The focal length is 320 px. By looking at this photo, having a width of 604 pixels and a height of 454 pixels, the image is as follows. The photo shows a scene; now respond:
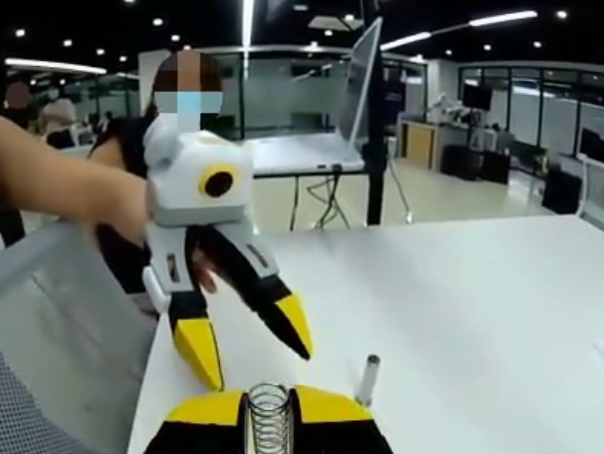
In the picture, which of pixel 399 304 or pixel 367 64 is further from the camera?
pixel 367 64

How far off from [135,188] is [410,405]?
0.33m

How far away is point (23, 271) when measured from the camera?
0.20 m

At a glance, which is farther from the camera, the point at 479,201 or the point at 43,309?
the point at 479,201

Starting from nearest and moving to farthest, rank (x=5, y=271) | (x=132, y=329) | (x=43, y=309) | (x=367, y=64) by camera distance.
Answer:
(x=5, y=271), (x=43, y=309), (x=132, y=329), (x=367, y=64)

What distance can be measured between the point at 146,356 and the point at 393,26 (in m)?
6.13

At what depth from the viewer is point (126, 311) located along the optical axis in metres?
0.32

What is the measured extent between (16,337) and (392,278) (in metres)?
0.48

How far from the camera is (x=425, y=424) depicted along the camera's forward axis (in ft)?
0.78

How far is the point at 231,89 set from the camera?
5231 mm

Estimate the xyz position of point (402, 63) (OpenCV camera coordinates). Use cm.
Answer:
(203.1, -315.6, 552.9)

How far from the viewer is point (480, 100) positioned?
430.1cm

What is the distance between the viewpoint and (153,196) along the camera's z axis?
0.22 metres

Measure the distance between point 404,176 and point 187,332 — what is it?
4872 mm

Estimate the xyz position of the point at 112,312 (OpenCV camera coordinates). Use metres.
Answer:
(-0.204, 0.092, 0.301)

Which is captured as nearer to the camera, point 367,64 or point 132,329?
point 132,329

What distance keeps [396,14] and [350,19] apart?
78.6 cm

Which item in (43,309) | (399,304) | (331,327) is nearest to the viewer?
(43,309)

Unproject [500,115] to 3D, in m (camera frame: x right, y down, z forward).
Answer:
(3.706, -2.074, 4.920)

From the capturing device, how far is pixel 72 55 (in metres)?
4.19

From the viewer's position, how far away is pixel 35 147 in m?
0.25

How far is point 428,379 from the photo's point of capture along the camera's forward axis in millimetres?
290

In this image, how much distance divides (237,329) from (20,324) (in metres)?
0.24
